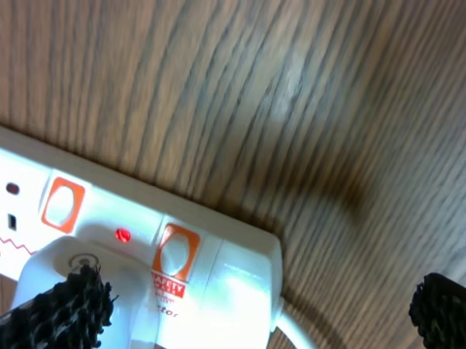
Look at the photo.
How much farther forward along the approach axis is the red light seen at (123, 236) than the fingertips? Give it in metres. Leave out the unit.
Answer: 0.036
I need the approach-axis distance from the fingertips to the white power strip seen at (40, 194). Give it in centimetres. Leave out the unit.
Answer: 4.7
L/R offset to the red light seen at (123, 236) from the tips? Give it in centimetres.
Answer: 6.1 to the left
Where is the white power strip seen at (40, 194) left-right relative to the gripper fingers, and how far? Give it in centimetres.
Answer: 10.0 to the left
